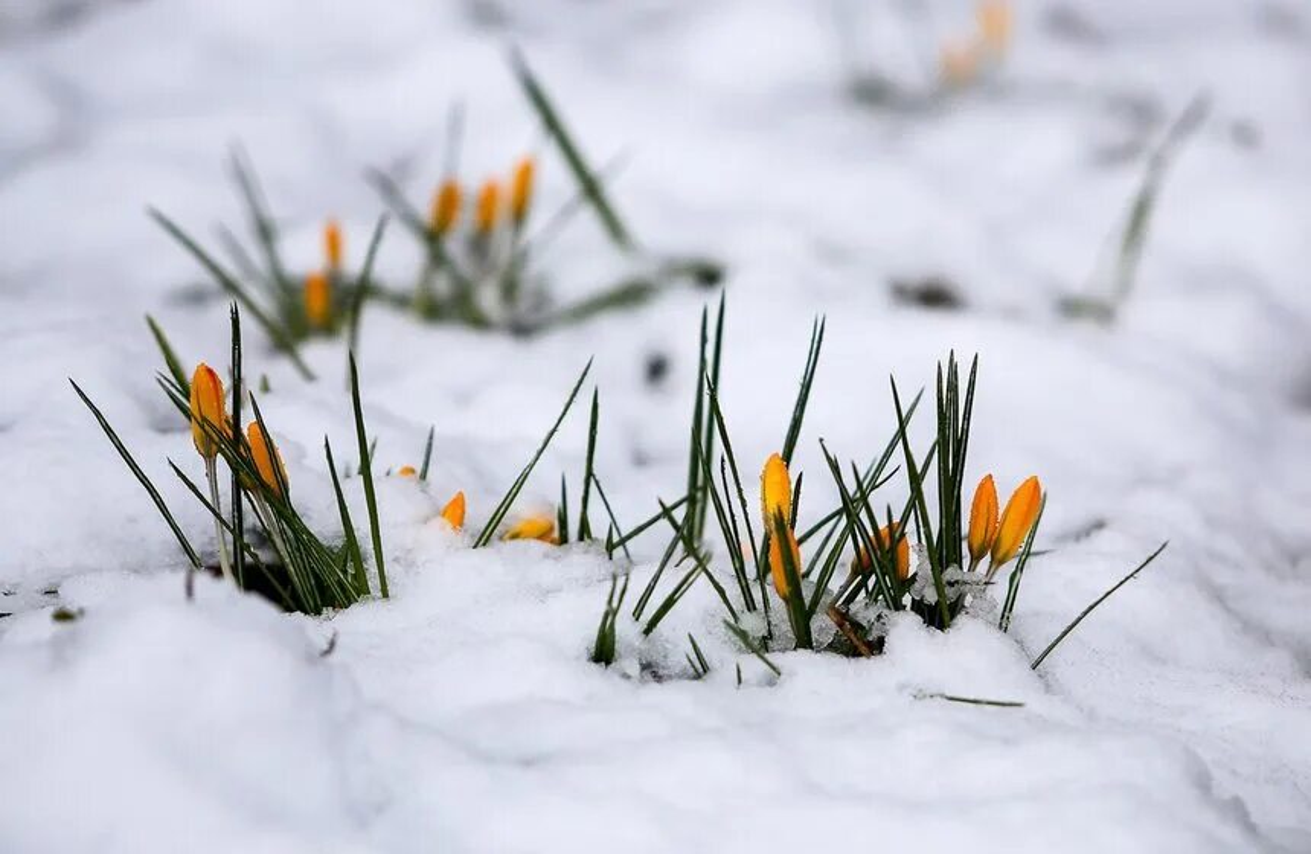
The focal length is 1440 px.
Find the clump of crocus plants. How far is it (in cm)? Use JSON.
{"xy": [848, 536], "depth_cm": 49.2}
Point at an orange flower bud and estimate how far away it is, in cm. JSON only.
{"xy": [206, 409], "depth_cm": 43.8}
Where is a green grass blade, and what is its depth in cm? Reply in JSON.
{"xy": [369, 481], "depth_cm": 46.1}
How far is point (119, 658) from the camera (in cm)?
36.4
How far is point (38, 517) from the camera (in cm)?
50.9
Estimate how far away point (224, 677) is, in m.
0.36
